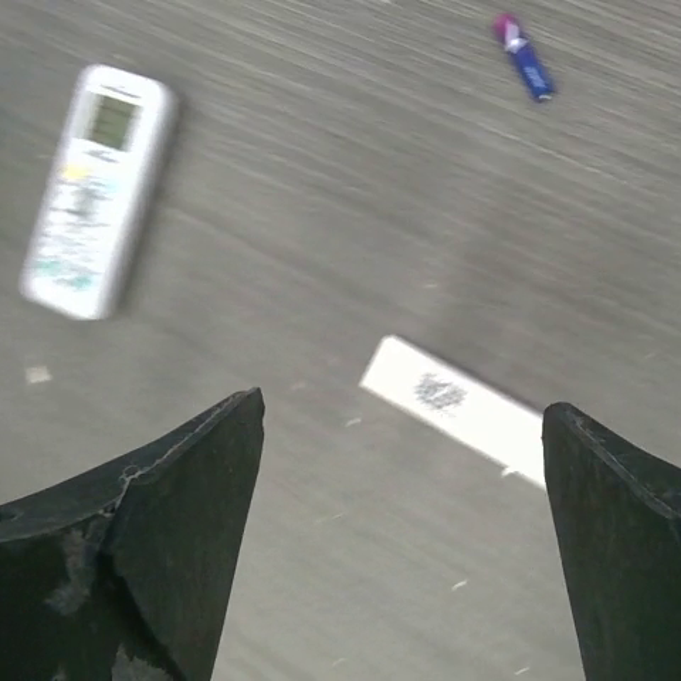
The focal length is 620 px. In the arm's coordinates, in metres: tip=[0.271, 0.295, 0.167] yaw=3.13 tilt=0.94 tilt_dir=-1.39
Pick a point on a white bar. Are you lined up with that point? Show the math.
White bar: pixel (481, 417)
Where the gripper would land if it went straight down: (487, 389)
Gap right in the image ≈ -0.004 m
Gap up in the image ≈ -0.014 m
Image right, in the arm's axes = (cos(yaw), sin(yaw)) = (cos(3.13), sin(3.13)) = (-1.000, 0.012)
Image up, in the arm's axes = (-sin(yaw), cos(yaw)) = (-0.012, -1.000)
Move = gap right × image right + gap up × image up = -0.004 × (-1.000, 0.012) + (-0.014) × (-0.012, -1.000) = (0.004, 0.014) m
Goal = tip + move = (0.271, 0.295) + (0.004, 0.014) = (0.275, 0.309) m
Length of the move = √(0.004² + 0.014²) = 0.015 m
Lined up (within 0.02 m)? 0.015 < 0.02, so yes
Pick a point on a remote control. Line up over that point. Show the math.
Remote control: pixel (118, 126)
Where the gripper would land if it went straight down: (487, 389)
Gap right in the image ≈ -0.187 m
Gap up in the image ≈ 0.134 m
Image right, in the arm's axes = (cos(yaw), sin(yaw)) = (cos(3.13), sin(3.13)) = (-1.000, 0.012)
Image up, in the arm's axes = (-sin(yaw), cos(yaw)) = (-0.012, -1.000)
Move = gap right × image right + gap up × image up = -0.187 × (-1.000, 0.012) + 0.134 × (-0.012, -1.000) = (0.185, -0.136) m
Goal = tip + move = (0.271, 0.295) + (0.185, -0.136) = (0.456, 0.159) m
Length of the move = √(0.185² + (-0.136)²) = 0.230 m
Lined up already (within 0.02 m)? 0.230 ≥ 0.02, so no
